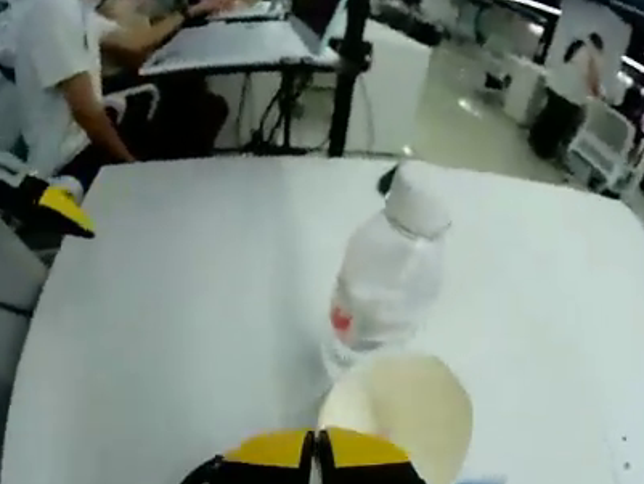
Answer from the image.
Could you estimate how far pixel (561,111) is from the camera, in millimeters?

2296 millimeters

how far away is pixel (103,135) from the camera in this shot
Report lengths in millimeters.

703 millimeters

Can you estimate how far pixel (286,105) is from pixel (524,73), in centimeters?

295.0 centimeters

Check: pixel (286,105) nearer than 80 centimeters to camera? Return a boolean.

False

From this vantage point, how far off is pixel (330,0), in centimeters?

37.6 centimeters

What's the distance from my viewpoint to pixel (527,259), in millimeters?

394 millimeters

